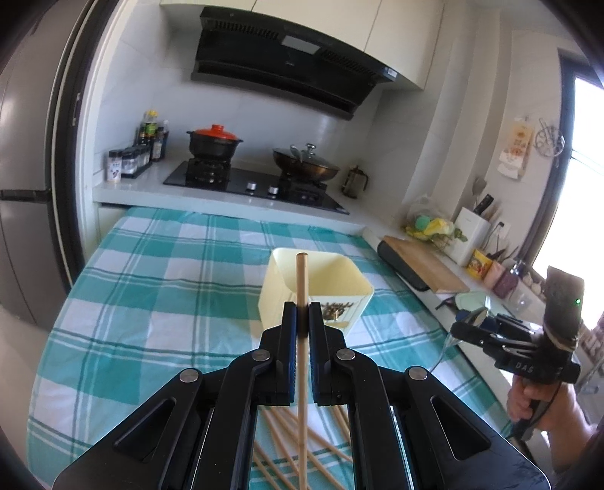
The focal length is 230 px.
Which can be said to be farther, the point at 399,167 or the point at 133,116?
the point at 399,167

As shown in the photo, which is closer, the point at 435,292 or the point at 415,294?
the point at 435,292

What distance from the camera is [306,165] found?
898 millimetres

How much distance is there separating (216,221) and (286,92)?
30.34 inches

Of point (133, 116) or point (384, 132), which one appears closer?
point (133, 116)

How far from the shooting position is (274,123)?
112.7 cm

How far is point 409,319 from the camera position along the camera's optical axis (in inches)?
21.15

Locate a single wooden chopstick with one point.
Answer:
(302, 279)

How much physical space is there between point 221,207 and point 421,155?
2.904 feet

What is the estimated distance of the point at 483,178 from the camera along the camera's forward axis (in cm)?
87.0

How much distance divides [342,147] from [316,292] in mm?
1110

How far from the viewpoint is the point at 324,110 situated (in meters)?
1.08

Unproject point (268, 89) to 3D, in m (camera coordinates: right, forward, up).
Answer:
(-0.155, 0.940, 0.782)

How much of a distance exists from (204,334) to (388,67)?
1.19 metres

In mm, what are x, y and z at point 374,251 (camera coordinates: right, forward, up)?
(282, 854, -7)

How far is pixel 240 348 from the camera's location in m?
0.34

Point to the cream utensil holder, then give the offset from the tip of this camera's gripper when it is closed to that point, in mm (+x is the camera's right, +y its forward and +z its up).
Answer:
[342,277], offset (82, 318, -20)

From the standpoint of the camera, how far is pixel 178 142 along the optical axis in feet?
3.31

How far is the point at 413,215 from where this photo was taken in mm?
992
